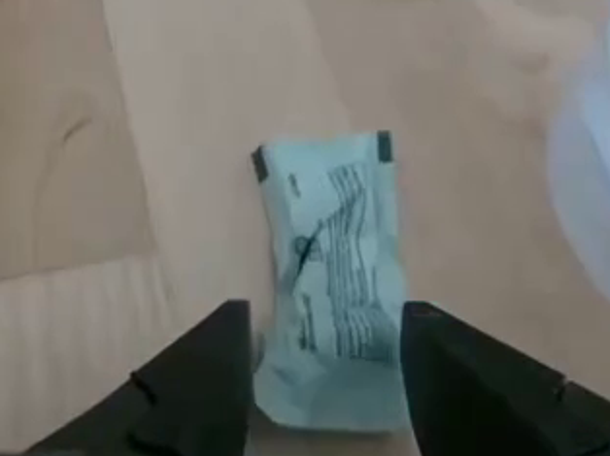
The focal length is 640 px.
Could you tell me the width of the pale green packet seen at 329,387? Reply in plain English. The span of the pale green packet seen at 329,387 from edge to edge is 0.9 inches.
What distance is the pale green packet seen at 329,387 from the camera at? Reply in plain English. The distance from the camera to the pale green packet seen at 329,387 is 4.2 inches.
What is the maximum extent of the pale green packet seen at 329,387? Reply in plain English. The estimated length of the pale green packet seen at 329,387 is 2.1 inches.
